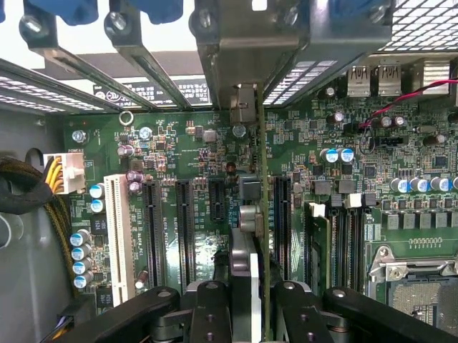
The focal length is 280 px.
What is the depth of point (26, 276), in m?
0.15
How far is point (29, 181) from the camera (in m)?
0.14
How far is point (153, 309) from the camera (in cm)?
9.0
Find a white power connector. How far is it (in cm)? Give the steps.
Position in the image: (72, 161)
Edge pixels: (63, 153), (65, 193)
Size in the image = sqrt((65 - 63)^2 + (193 - 153)^2) = 40 px
Real size: about 2.2 cm
Distance = focal length * real size / size in the image = 280 * 2.2 / 40 = 15.4 cm
